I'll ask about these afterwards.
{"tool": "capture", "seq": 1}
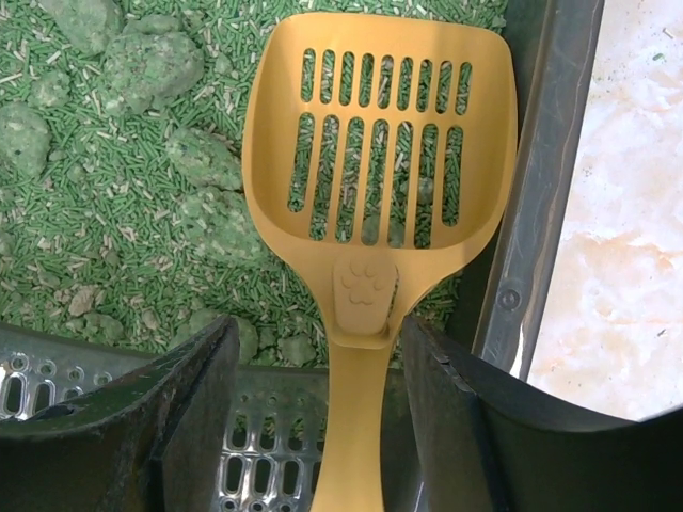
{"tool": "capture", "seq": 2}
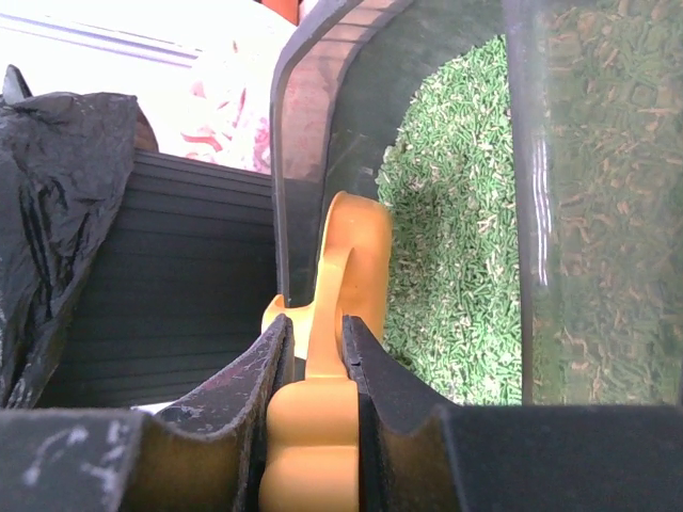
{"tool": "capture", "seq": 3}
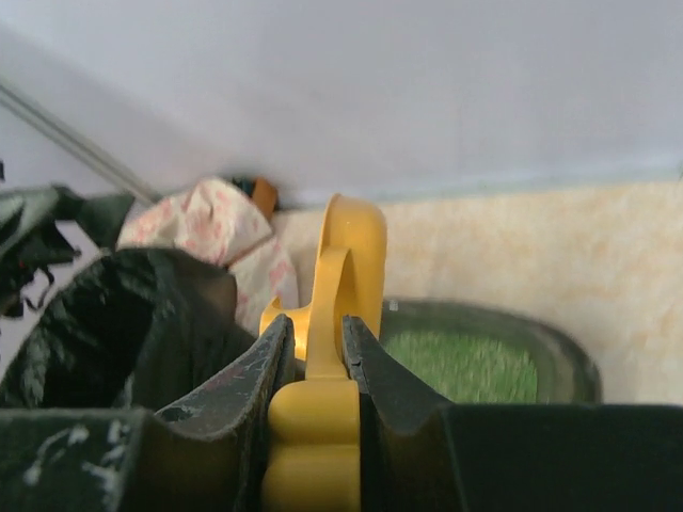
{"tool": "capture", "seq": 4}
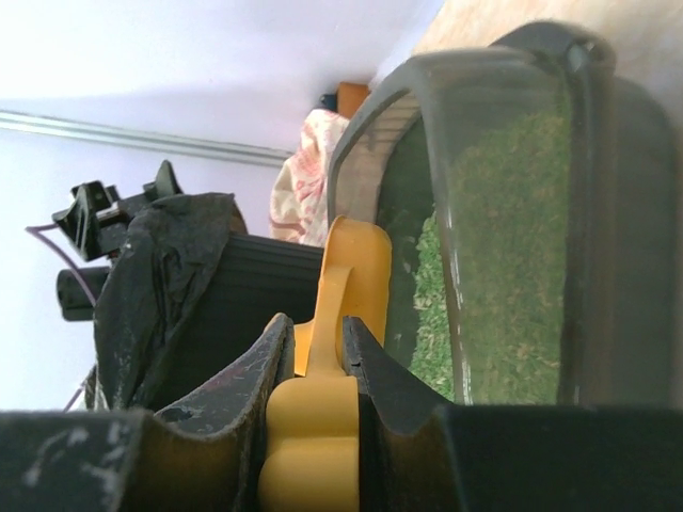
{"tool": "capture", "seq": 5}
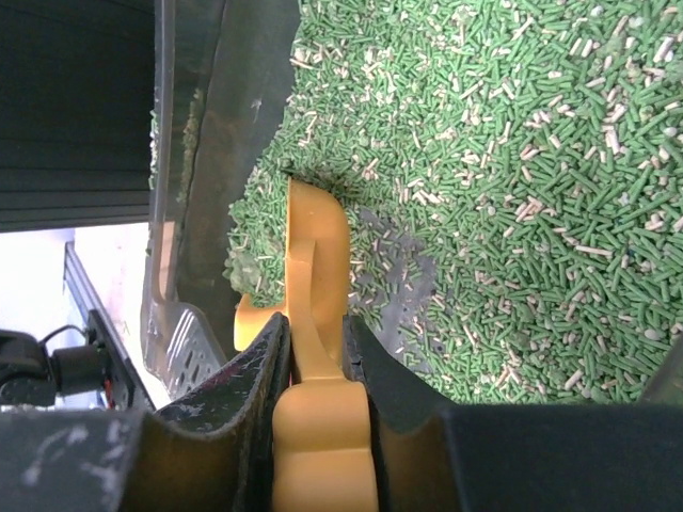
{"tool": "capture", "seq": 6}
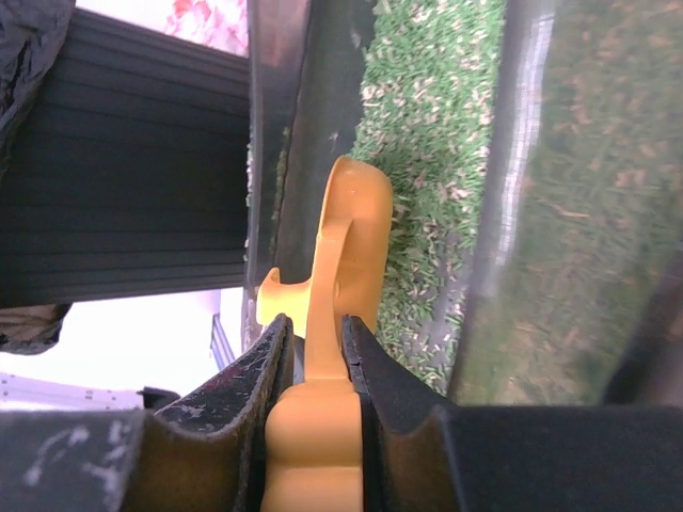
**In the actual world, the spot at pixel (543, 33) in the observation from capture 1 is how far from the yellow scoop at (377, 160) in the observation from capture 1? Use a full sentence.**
The actual distance between the spot at pixel (543, 33) in the observation from capture 1 and the yellow scoop at (377, 160) in the observation from capture 1 is close to 8.2 cm.

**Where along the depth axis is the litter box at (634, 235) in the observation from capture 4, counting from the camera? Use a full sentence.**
The litter box at (634, 235) in the observation from capture 4 sits 18.5 cm from the camera.

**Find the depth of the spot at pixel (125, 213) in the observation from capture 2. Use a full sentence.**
Along the camera's viewing axis, the spot at pixel (125, 213) in the observation from capture 2 is 29.6 cm out.

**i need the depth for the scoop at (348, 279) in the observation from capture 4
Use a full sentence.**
The camera is separated from the scoop at (348, 279) in the observation from capture 4 by 19.3 cm.

